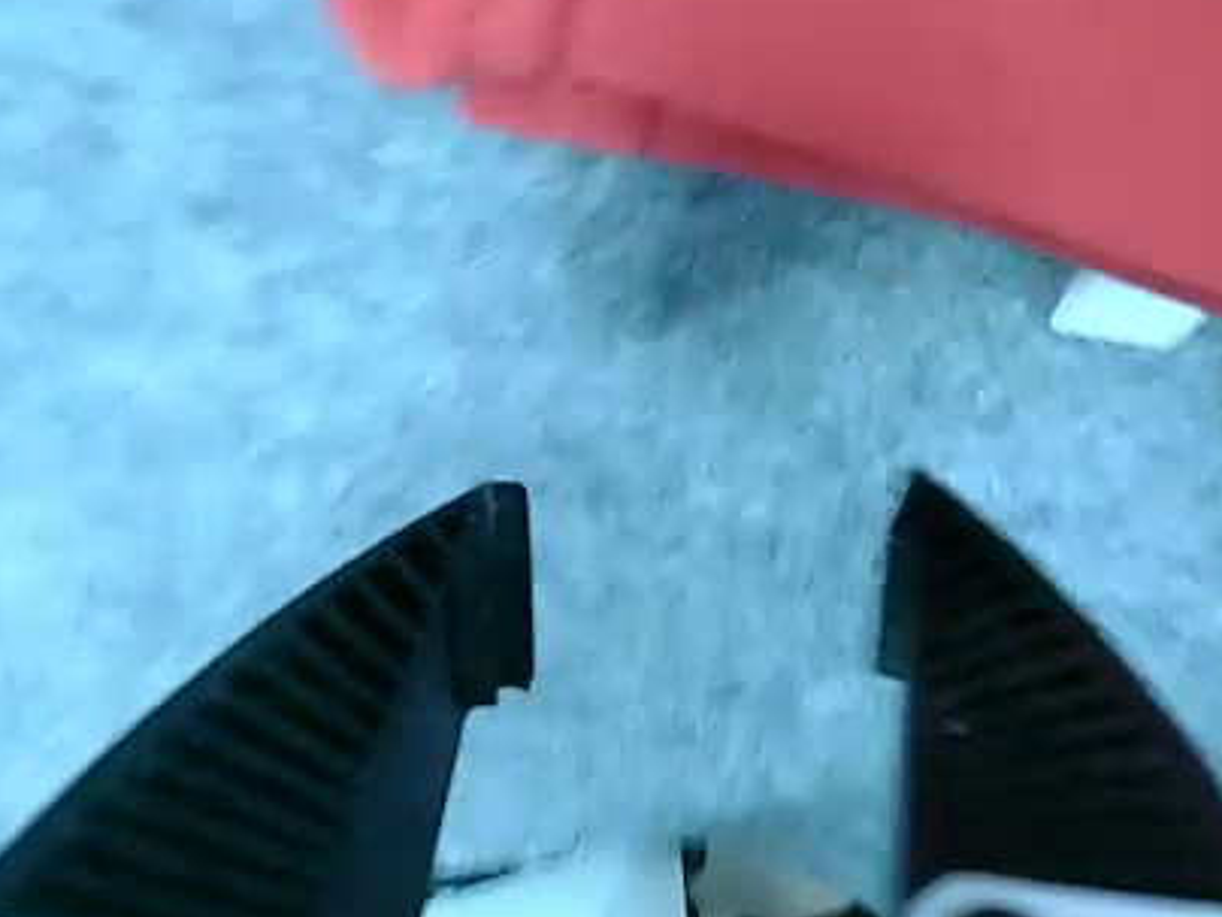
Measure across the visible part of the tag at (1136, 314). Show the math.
Actual size ≈ 1.7 cm
Edge pixels: (1060, 299), (1196, 326)
Size in the image = √((1196 - 1060)² + (326 - 299)²) = 139 px
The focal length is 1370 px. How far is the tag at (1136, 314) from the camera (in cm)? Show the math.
Distance = focal length × actual size / size in the image = 1370 × 1.7 / 139 = 16.8 cm
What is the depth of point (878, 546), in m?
0.183
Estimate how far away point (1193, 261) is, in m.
0.143
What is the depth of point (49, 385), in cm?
16.1
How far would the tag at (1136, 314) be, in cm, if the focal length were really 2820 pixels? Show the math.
Distance = focal length × actual size / size in the image = 2820 × 1.7 / 139 = 34.5 cm
